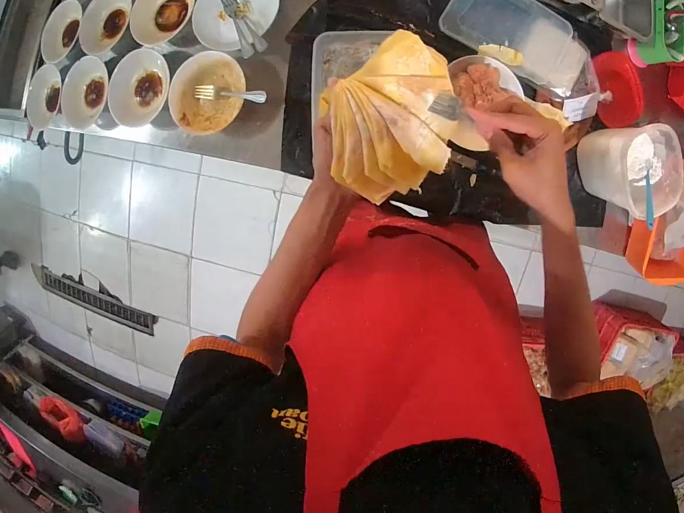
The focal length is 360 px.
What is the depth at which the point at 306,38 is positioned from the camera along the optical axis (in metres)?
0.560

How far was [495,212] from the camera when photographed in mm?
647

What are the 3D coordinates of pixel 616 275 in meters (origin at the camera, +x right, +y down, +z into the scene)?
(1.508, 0.135, 1.561)

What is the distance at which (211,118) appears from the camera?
61.5 centimetres

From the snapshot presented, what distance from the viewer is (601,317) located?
5.276 feet

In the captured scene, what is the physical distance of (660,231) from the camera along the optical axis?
551 millimetres

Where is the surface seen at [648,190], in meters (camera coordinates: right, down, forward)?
(0.552, -0.112, 0.463)

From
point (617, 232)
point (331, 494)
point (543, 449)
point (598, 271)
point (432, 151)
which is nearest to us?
point (331, 494)

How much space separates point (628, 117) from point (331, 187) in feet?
2.361

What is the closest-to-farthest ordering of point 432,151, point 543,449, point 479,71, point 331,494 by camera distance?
point 331,494 < point 543,449 < point 432,151 < point 479,71

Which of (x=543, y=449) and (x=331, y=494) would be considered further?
(x=543, y=449)

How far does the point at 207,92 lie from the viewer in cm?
58.5

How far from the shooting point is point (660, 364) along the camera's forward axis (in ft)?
4.472

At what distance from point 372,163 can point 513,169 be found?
14.3cm

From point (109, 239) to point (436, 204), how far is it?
172.3 centimetres

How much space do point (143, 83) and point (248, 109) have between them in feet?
0.817

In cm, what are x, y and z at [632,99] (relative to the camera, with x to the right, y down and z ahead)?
(64.7, -35.3, 54.9)

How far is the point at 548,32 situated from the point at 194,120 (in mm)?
699

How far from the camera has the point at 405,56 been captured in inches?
11.91

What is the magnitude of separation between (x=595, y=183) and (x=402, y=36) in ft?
1.720

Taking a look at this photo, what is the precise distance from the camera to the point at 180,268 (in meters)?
1.656

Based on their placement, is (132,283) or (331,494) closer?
(331,494)

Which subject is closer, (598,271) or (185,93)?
(185,93)
